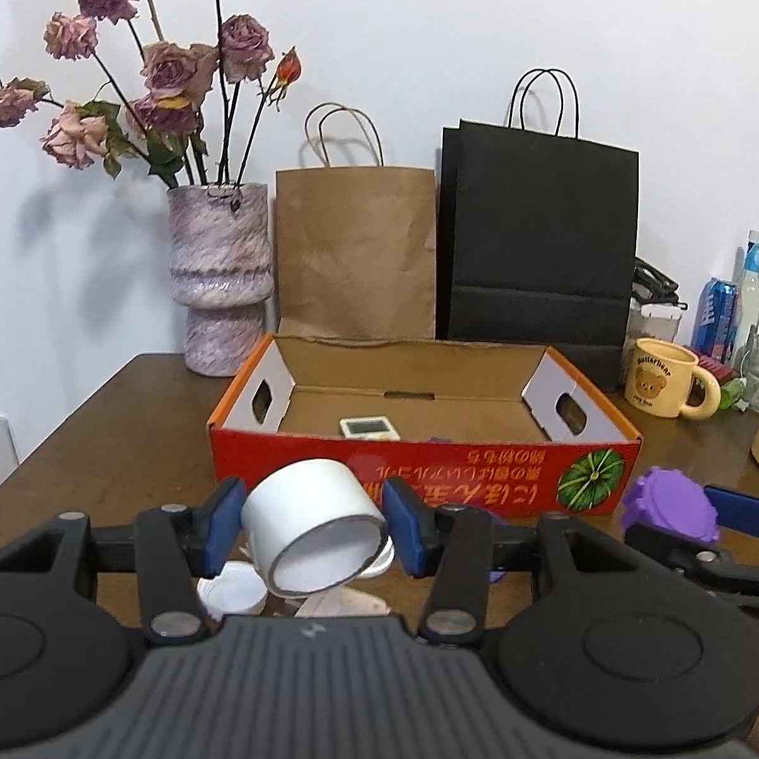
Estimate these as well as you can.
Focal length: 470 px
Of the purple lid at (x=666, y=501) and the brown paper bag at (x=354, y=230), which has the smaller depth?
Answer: the purple lid
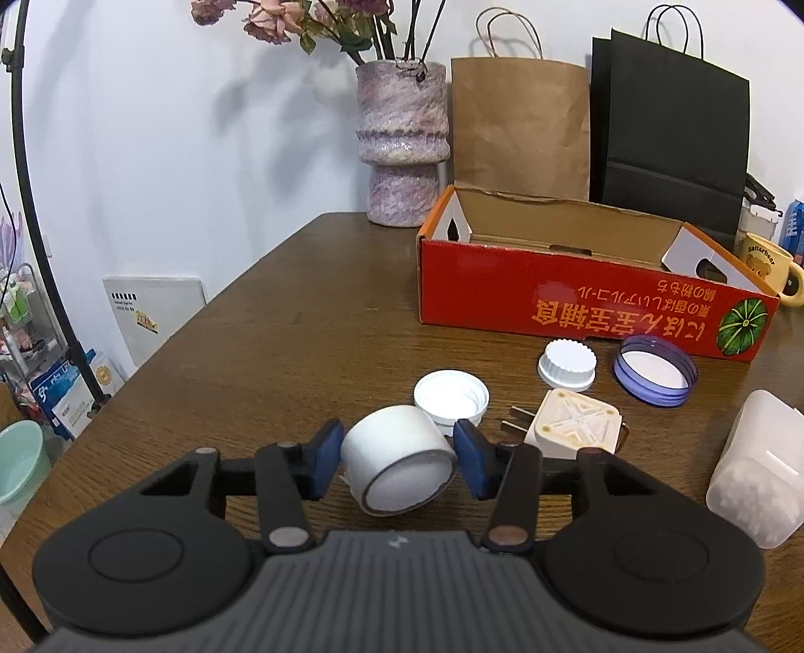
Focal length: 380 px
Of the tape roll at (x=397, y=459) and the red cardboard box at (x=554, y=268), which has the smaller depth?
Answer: the tape roll
